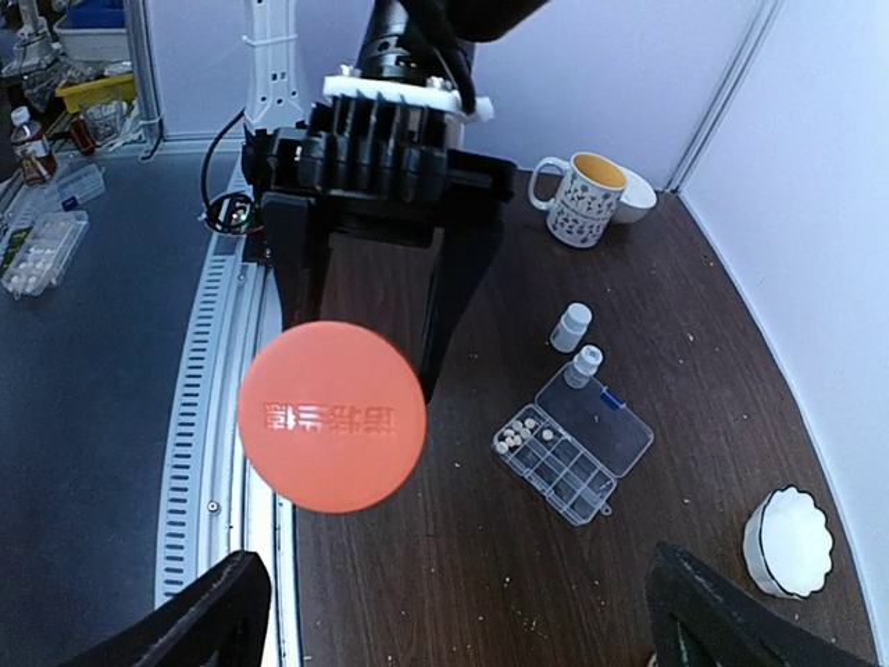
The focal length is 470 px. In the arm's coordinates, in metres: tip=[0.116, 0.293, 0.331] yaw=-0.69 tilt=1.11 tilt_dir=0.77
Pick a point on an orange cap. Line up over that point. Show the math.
Orange cap: at (331, 406)
Going straight down, the gripper lands at: (377, 632)
Offset right in the picture ~ -0.032 m
Offset up in the picture ~ 0.044 m
Picture right, in the arm's axes = (cos(yaw), sin(yaw)) = (cos(-0.69), sin(-0.69)) = (0.771, -0.637)
Picture up, in the arm's axes = (-sin(yaw), cos(yaw)) = (0.637, 0.771)
Move = offset right * picture right + offset up * picture up = -0.032 * (0.771, -0.637) + 0.044 * (0.637, 0.771) = (0.003, 0.054) m
Target = tip + move = (0.116, 0.293) + (0.003, 0.054) = (0.119, 0.347) m
Distance to move = sqrt(0.003**2 + 0.054**2) = 0.054 m
Lined up before moving (within 0.02 m)? 0.054 >= 0.02, so no
